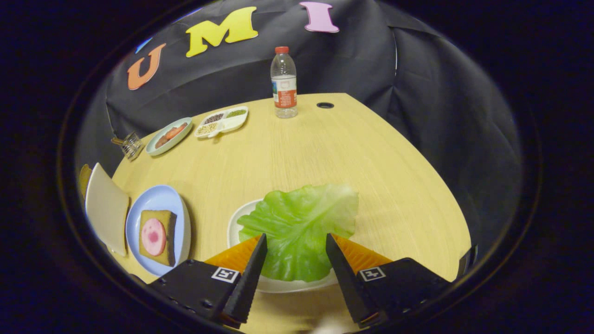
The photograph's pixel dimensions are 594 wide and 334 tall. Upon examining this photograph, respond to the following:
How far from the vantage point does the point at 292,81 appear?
301 millimetres

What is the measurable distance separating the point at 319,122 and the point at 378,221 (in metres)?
0.294

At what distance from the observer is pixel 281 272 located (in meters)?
0.114

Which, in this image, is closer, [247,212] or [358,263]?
[358,263]

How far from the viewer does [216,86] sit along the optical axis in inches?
19.74

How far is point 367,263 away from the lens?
78mm

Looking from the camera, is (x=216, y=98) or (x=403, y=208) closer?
(x=403, y=208)

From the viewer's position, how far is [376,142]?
0.297 meters

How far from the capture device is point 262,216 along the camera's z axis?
6.35 inches

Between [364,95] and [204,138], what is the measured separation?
0.810 meters

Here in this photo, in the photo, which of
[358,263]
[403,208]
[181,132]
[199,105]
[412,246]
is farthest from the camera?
[199,105]

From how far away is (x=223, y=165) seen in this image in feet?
0.876

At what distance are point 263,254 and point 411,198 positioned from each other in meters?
0.234

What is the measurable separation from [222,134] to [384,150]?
40.2cm

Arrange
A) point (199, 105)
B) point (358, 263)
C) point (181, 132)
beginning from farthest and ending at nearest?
point (199, 105) → point (181, 132) → point (358, 263)

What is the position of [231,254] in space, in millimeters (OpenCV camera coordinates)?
(-56, 77, 92)

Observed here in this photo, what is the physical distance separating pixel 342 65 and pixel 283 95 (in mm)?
506

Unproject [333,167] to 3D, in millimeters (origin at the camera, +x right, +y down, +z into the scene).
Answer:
(55, -6, 252)

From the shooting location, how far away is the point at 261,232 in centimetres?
14.9

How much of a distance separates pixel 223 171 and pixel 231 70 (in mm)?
588

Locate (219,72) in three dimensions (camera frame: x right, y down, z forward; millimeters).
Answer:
(-373, -514, 449)

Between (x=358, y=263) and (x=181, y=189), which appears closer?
(x=358, y=263)

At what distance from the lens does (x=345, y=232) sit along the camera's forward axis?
152mm
